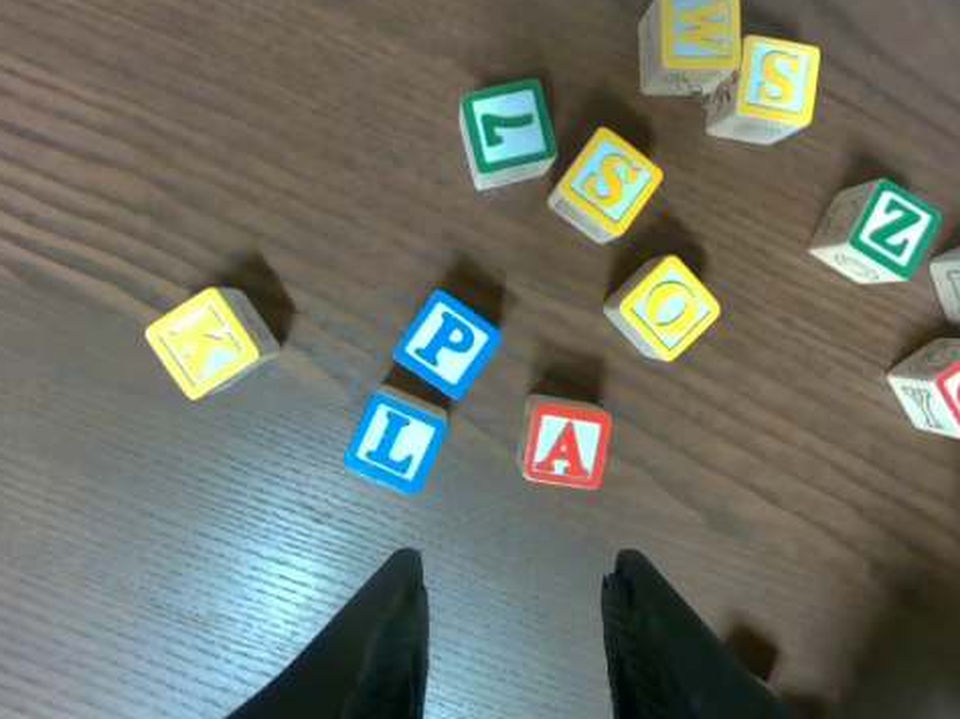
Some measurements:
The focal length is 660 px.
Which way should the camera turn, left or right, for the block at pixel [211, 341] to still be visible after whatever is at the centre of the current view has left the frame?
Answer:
left
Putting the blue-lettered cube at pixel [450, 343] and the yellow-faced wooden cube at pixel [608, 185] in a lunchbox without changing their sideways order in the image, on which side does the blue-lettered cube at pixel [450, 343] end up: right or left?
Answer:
left
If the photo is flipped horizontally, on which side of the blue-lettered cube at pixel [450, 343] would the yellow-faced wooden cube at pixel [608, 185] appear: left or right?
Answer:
left
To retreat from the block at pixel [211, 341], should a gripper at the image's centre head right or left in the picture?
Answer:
right
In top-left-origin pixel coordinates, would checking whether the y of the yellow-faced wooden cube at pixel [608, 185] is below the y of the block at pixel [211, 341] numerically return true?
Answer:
yes
